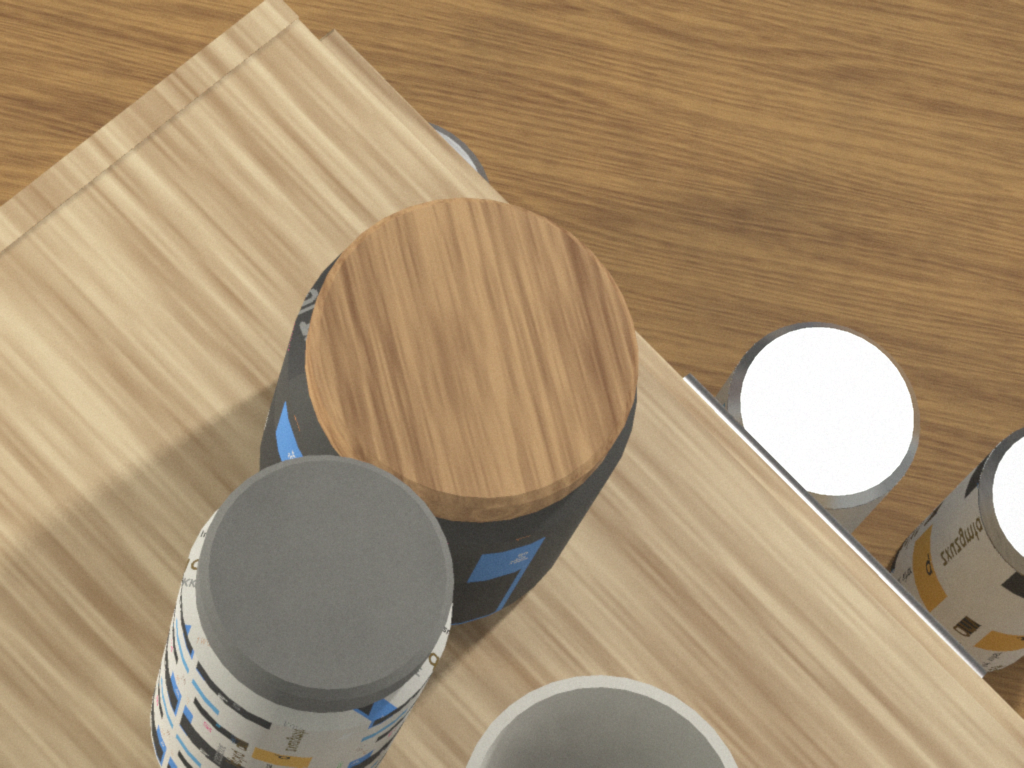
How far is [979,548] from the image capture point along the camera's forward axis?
1095mm

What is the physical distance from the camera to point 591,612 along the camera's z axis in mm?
816

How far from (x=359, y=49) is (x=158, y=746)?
0.53m

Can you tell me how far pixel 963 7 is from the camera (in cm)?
130.2

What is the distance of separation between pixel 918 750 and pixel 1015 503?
11.14 inches

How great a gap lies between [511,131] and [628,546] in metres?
0.44

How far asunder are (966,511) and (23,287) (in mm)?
421

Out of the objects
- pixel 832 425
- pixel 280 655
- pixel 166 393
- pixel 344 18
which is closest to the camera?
pixel 280 655

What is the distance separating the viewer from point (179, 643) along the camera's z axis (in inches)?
27.06

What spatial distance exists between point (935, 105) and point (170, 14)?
0.33 meters

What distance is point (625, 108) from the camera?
1254 mm

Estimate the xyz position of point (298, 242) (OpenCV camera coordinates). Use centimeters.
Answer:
(-6.0, -4.0, 84.0)

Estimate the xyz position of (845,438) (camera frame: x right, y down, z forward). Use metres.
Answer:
(0.123, 0.020, 1.097)

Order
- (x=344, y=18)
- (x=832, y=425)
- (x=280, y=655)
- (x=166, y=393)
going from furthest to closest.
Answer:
(x=344, y=18), (x=832, y=425), (x=166, y=393), (x=280, y=655)

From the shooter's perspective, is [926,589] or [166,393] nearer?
[166,393]

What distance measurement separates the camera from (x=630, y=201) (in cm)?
123.9

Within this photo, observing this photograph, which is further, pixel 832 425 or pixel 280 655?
pixel 832 425

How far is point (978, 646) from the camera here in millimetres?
1155

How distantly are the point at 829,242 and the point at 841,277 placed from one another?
1.6cm

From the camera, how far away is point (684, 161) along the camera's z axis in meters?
1.25

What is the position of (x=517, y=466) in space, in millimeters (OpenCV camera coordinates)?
(1, 20, 720)

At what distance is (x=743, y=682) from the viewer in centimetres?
81.7
